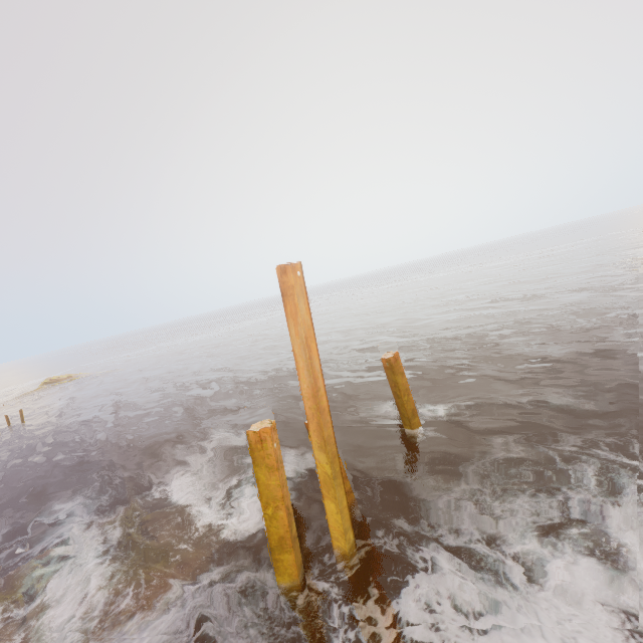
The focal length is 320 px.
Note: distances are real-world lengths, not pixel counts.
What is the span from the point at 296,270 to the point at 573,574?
6720mm

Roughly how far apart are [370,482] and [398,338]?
1718cm

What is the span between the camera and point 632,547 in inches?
216

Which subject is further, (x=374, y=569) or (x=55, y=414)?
(x=55, y=414)

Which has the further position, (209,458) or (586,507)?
(209,458)

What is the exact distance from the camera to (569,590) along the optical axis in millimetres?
5078

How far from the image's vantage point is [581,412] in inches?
380

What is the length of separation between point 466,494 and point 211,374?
83.0 ft

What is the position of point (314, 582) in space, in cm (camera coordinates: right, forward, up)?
(-13, 629, -510)

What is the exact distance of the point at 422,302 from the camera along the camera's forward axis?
135 feet

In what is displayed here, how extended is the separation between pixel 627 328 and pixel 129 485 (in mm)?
22893

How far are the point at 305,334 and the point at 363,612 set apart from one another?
4.90 m

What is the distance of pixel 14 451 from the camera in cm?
2019

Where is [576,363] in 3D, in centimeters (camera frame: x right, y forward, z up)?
(1030, 1301, -169)

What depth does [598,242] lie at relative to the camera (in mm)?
64250

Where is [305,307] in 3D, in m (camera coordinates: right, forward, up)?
(-0.25, 5.16, 0.22)

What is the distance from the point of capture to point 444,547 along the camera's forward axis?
20.9ft

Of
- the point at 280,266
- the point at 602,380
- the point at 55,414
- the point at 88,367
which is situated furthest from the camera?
the point at 88,367

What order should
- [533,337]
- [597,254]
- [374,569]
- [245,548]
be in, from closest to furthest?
[374,569], [245,548], [533,337], [597,254]

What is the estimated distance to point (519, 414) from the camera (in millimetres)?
10344

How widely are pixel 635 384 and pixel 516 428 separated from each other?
455 centimetres

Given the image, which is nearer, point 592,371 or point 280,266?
point 280,266

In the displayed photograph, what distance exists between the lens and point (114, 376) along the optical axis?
44.3 metres
